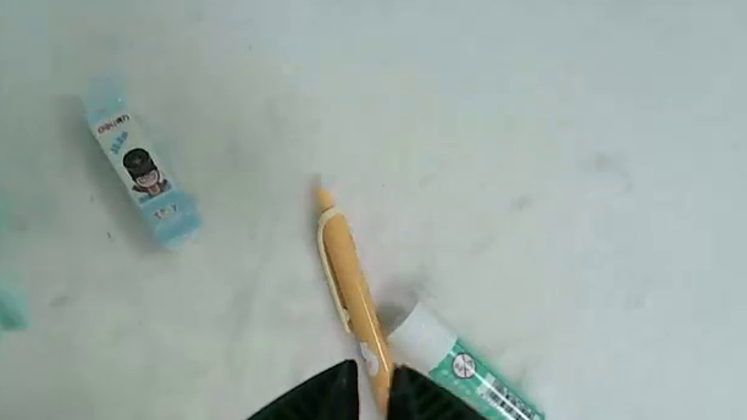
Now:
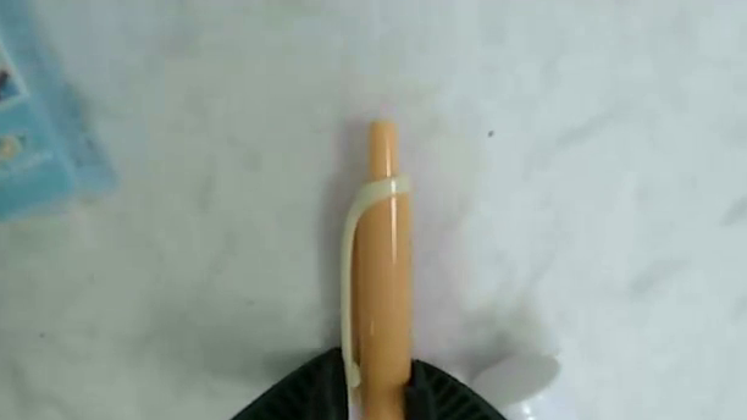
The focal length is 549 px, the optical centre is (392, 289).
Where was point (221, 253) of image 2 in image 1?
[262, 261]
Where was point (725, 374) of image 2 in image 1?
[551, 288]
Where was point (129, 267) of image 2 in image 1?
[214, 276]
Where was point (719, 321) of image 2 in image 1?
[538, 259]
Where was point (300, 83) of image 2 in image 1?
[292, 170]
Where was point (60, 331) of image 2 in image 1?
[178, 318]
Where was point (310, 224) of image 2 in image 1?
[307, 238]
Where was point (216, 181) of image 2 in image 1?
[255, 224]
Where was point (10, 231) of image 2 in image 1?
[149, 266]
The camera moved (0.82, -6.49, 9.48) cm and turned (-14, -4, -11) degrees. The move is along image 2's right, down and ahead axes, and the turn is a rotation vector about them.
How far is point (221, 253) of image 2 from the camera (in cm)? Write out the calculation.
In image 1: (262, 261)
Lens distortion: small
With the camera's turn undone = (262, 261) rotated by (14, 4, 11) degrees = (318, 102)
Shift in y = 102 - 253 = -151 px
Pixels from centre = 102 - 289 = -187 px
Depth = (focal length * move down - pixels from centre * move ahead) / shift = (549 * (-6.49) - (-187) * 9.48) / (-151) = (-3563.01 - (-1772.76)) / (-151) = -1790.25 / (-151) = 11.9 cm
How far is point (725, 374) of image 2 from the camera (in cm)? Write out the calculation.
In image 1: (551, 288)
Lens distortion: small
With the camera's turn undone = (551, 288) rotated by (14, 4, 11) degrees = (608, 186)
Shift in y = 186 - 374 = -188 px
Pixels from centre = 186 - 289 = -103 px
Depth = (focal length * move down - pixels from centre * move ahead) / shift = (549 * (-6.49) - (-103) * 9.48) / (-188) = (-3563.01 - (-976.44)) / (-188) = -2586.57 / (-188) = 13.8 cm
